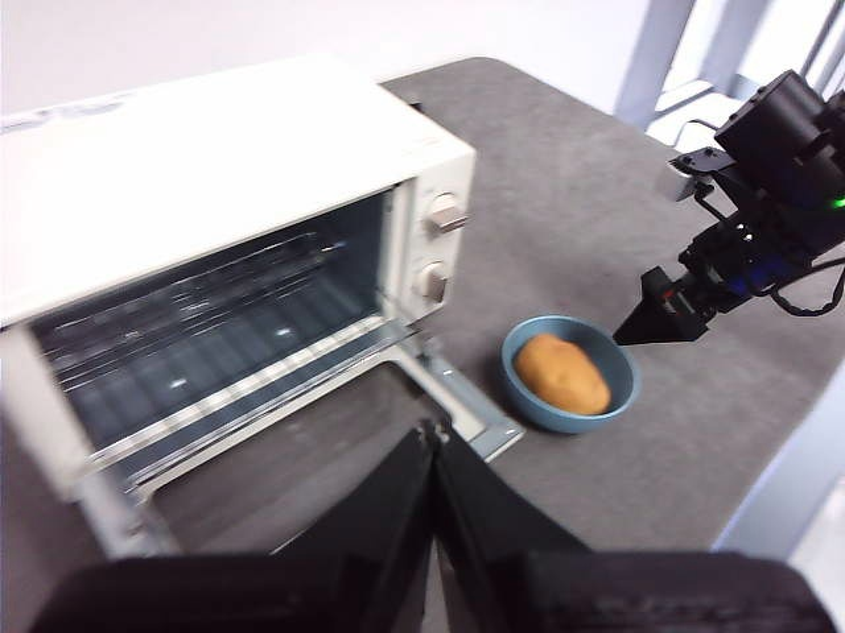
- How far is the cream Toshiba oven from the end of the gripper fingers?
- 29.1 centimeters
- Would the gripper still be short of the potato after advancing 70 centimeters in the direction it points? Answer yes or no.
- no
- Does the potato appear on the left or right relative to the tool tip?
- right
